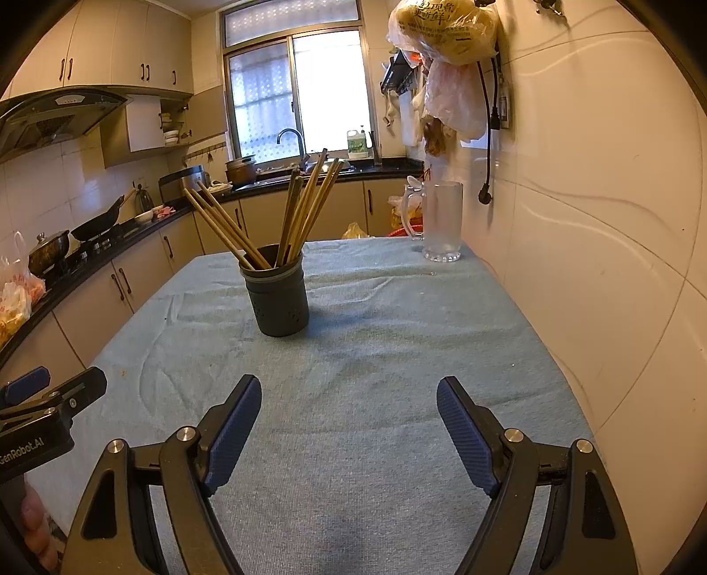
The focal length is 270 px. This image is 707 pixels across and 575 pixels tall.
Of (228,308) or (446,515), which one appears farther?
(228,308)

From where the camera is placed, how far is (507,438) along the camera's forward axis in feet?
0.226

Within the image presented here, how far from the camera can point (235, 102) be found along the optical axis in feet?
5.268

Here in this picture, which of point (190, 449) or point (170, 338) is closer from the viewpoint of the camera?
point (190, 449)

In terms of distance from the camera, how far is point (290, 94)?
5.249ft

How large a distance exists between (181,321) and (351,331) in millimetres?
294

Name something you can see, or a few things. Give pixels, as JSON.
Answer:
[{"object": "tiled wall", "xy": [597, 266]}, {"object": "frosted glass mug", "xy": [441, 221]}]

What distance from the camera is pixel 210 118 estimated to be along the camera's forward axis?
154.2 cm

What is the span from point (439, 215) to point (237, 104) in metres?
2.149

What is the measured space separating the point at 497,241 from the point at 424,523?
670 mm

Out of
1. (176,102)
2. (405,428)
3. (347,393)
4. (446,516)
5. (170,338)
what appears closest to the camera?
(446,516)

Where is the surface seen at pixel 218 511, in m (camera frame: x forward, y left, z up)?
(0.155, 0.106, -0.168)

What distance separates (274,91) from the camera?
5.204 ft

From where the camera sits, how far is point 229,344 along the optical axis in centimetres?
34.1

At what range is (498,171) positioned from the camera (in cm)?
54.4

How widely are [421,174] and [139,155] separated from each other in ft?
6.103

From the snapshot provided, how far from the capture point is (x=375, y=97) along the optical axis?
1517 mm

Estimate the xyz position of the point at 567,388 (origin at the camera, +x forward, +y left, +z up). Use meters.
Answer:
(0.216, -0.241, -0.091)
